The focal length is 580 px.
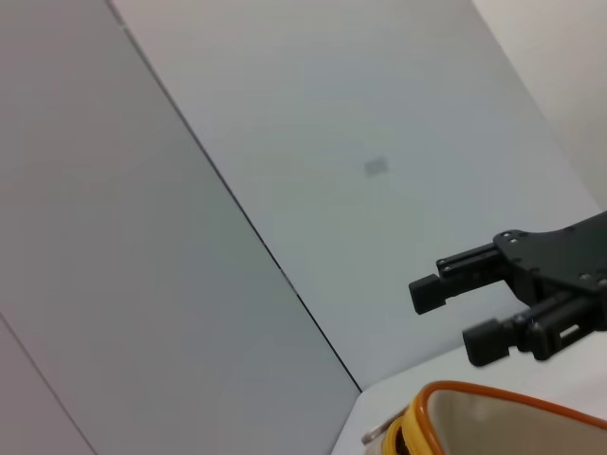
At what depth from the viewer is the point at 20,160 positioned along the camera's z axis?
57.6 centimetres

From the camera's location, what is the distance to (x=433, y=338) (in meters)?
0.797

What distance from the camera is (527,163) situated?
71.0 centimetres

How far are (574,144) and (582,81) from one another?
0.133 meters

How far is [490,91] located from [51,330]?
1.812 feet

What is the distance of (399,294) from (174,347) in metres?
0.330

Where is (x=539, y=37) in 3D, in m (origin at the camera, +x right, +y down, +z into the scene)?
(0.511, -0.408, 1.233)

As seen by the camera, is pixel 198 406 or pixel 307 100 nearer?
pixel 198 406

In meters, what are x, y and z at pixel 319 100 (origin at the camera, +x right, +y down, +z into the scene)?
(0.029, -0.173, 0.772)

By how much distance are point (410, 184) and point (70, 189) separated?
1.359ft

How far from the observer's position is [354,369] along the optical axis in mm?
846

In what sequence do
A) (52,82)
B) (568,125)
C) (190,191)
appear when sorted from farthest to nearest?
(568,125) → (190,191) → (52,82)

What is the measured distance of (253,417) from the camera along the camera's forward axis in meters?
0.652

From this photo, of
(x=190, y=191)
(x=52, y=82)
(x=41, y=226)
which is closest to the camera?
(x=41, y=226)

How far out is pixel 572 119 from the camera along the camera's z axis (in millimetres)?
1240

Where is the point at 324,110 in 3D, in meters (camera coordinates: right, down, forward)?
(0.037, -0.161, 0.773)

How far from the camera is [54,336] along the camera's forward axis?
51.1 centimetres

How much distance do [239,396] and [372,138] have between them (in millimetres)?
366

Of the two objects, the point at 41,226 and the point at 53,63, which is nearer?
the point at 41,226

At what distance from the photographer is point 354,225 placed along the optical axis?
79.8 cm

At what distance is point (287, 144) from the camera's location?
0.801m

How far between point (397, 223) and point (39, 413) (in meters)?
0.487
